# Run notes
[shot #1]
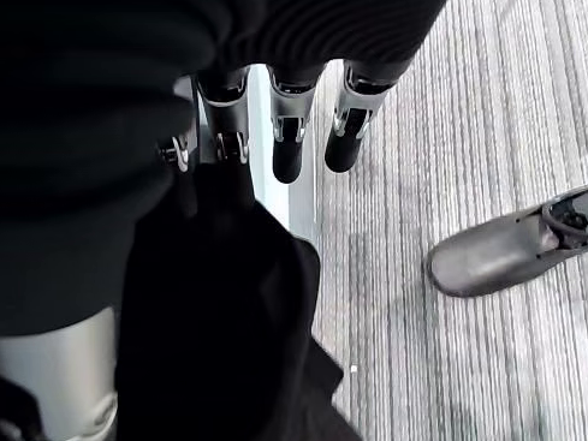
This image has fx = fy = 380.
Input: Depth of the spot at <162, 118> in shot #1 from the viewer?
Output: It's about 0.062 metres away.
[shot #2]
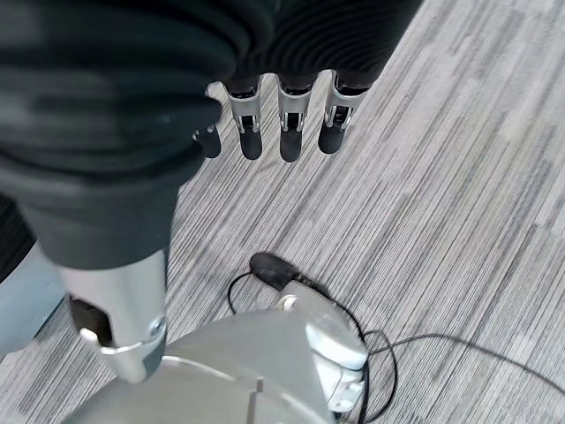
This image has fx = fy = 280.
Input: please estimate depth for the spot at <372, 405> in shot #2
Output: The spot at <372, 405> in shot #2 sits about 0.536 metres away.
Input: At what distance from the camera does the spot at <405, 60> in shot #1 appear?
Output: About 0.107 metres from the camera.
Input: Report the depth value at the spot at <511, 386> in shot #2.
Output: Looks like 0.513 metres.
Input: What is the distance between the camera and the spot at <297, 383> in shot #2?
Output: Estimated at 0.167 metres.
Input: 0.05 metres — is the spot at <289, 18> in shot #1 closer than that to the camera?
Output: no
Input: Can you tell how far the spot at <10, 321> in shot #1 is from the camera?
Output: It's 0.057 metres away.
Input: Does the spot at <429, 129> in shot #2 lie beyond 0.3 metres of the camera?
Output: yes
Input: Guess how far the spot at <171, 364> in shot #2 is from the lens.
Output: Estimated at 0.143 metres.
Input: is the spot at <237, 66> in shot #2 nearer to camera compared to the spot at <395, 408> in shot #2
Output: yes
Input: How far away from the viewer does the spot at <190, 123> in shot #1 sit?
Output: It's about 0.071 metres away.
